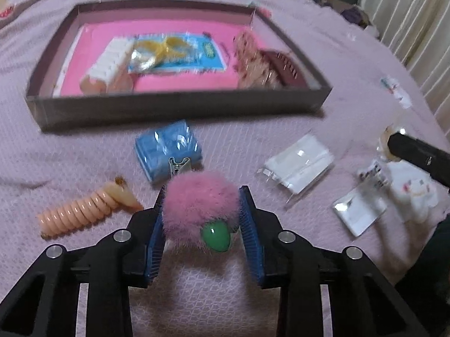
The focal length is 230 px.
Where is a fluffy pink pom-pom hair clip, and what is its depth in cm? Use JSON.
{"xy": [200, 206], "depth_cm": 8.7}
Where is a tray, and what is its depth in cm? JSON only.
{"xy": [57, 105], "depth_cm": 15.3}
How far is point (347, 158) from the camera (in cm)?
21.5
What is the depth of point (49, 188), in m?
0.143
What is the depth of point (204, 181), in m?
0.096
